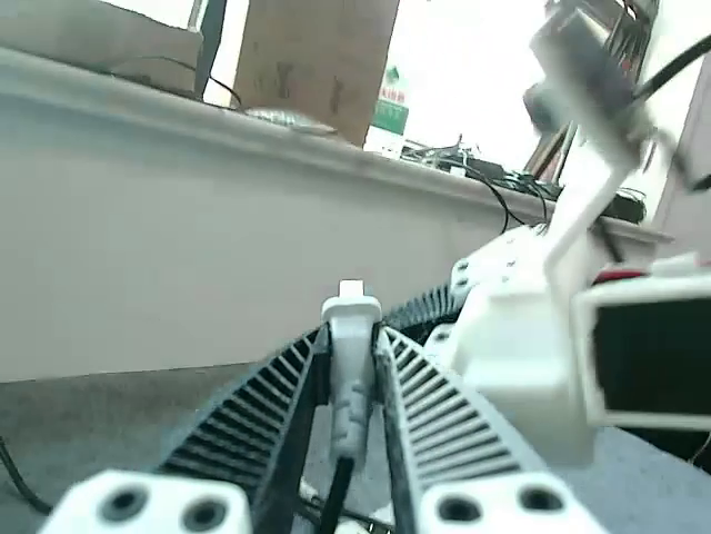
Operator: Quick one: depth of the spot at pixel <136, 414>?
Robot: About 439mm.
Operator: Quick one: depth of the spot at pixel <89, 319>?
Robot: About 483mm.
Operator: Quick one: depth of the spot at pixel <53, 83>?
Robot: About 414mm.
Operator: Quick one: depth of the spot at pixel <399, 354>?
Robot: About 116mm.
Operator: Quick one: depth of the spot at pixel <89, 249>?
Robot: About 470mm.
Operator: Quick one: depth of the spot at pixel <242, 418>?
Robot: About 97mm.
